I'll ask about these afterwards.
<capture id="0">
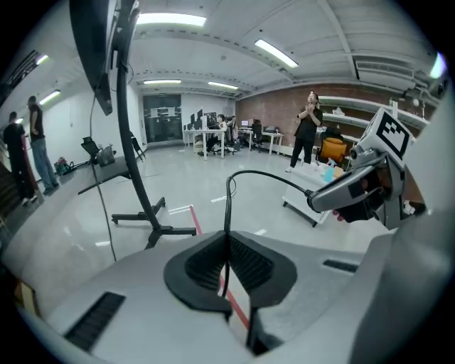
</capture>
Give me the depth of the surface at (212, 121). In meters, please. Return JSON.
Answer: {"answer_m": 2.42}
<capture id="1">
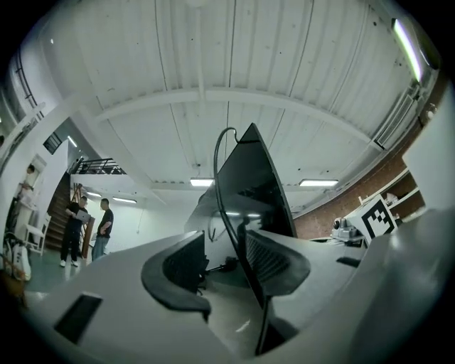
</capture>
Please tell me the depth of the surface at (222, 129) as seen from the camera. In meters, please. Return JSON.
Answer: {"answer_m": 1.45}
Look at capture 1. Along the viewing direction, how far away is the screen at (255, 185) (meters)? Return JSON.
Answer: {"answer_m": 0.16}
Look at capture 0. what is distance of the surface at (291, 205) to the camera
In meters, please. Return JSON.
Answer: {"answer_m": 1.16}
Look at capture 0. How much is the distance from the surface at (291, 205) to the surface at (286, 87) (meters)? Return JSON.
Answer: {"answer_m": 4.21}
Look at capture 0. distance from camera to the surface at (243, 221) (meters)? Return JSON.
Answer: {"answer_m": 0.96}
